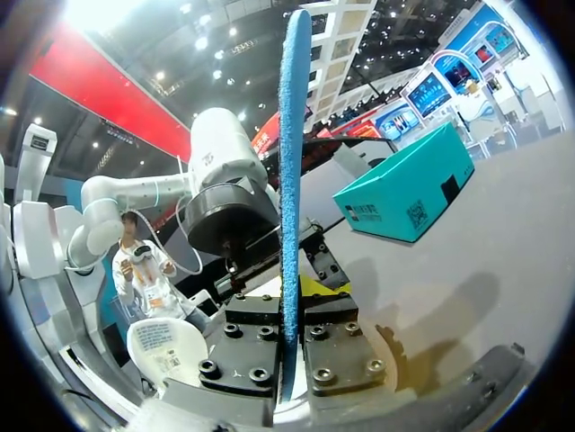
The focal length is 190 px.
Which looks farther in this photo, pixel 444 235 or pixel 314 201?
pixel 314 201

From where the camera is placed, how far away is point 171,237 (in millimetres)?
2533

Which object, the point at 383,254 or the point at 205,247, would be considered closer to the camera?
the point at 205,247

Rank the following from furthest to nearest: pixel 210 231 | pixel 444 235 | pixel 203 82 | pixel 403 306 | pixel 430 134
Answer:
pixel 203 82
pixel 430 134
pixel 444 235
pixel 403 306
pixel 210 231

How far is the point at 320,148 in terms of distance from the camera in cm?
263.5

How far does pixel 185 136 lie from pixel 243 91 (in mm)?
2385

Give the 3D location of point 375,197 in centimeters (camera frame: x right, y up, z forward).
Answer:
(16.8, 2.0, 35.4)

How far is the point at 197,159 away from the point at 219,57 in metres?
6.00

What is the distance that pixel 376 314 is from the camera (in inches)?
8.07

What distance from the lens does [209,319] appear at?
1104 mm

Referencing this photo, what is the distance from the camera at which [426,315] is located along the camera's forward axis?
0.469 ft

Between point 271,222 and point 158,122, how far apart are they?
6304 millimetres

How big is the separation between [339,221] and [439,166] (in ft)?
7.82

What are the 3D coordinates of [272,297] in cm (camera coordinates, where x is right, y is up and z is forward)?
(-0.9, -4.4, 8.5)

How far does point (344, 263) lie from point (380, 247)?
100mm

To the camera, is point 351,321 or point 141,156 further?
point 141,156

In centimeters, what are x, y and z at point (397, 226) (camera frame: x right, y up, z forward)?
(20.7, -3.7, 33.1)

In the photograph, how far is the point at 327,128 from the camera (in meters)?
7.05

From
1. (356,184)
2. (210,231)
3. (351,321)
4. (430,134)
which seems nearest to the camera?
(351,321)

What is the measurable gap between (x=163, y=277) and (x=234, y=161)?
52.17 inches

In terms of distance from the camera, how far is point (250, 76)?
4.98m

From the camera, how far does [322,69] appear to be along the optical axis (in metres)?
5.66

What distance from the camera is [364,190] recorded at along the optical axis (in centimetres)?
38.5
